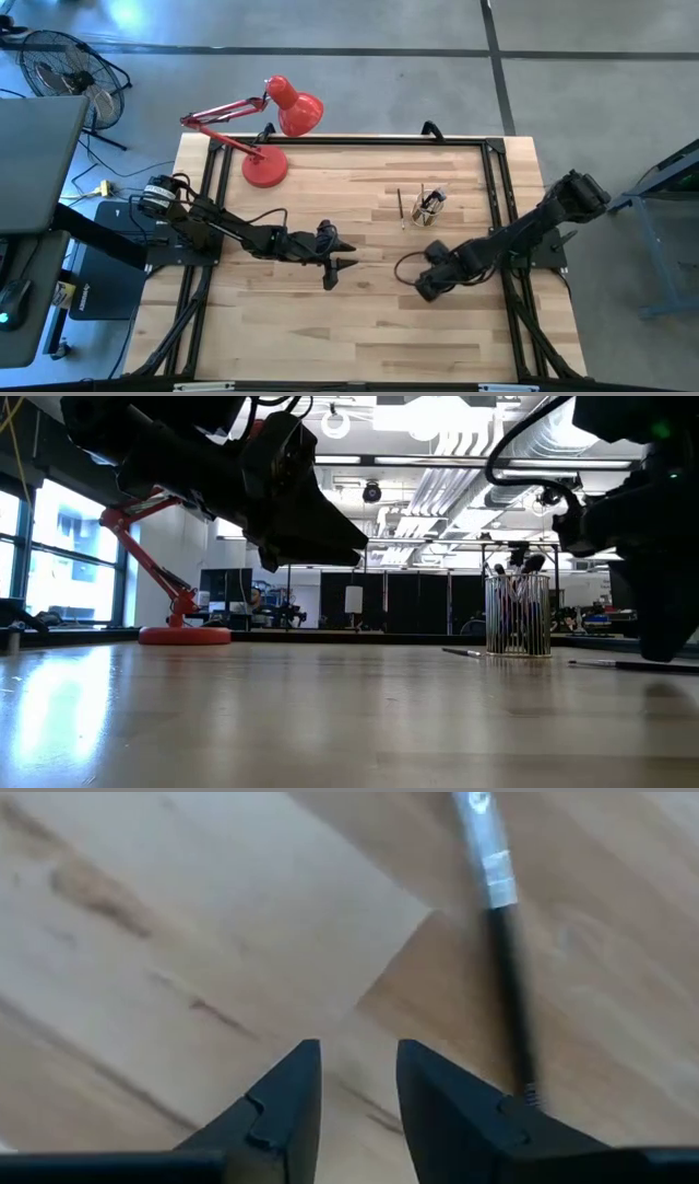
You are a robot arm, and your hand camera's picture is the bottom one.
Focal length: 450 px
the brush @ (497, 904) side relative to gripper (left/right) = right
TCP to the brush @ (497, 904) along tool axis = 1.8 centimetres
